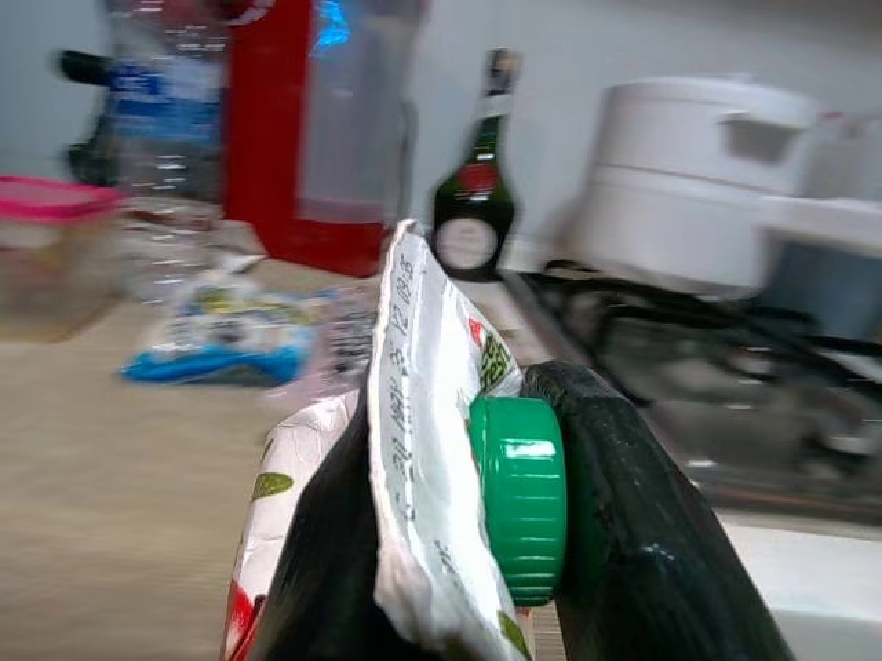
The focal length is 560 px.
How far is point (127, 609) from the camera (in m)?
0.16
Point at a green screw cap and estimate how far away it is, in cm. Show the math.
Pixel: (520, 500)
Opposite edges: (508, 397), (547, 604)
Size in the image = sqrt((547 - 508)**2 + (604 - 397)**2) = 211 px
Real size ~ 2.6 cm
Distance from the camera = focal length * real size / size in the image = 560 * 2.6 / 211 = 6.9 cm
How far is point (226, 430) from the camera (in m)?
0.21
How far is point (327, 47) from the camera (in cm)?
44.0
